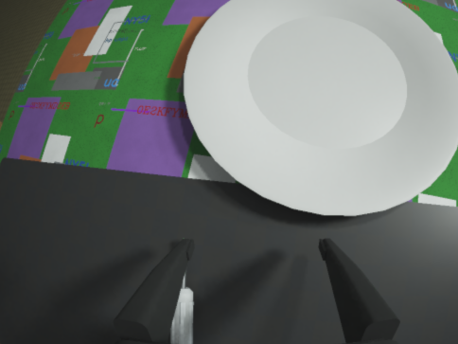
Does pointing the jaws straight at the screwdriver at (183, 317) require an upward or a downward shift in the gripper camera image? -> down
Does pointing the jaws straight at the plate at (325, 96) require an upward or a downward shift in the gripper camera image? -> up
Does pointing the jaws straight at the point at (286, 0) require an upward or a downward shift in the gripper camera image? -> up
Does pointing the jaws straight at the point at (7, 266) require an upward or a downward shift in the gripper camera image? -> down
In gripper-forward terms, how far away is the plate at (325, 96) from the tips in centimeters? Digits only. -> 8.5
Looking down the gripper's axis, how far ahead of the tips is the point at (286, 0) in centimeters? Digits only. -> 14.7
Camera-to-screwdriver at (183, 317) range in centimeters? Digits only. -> 18.5
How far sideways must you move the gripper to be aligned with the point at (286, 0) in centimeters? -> right 3.2
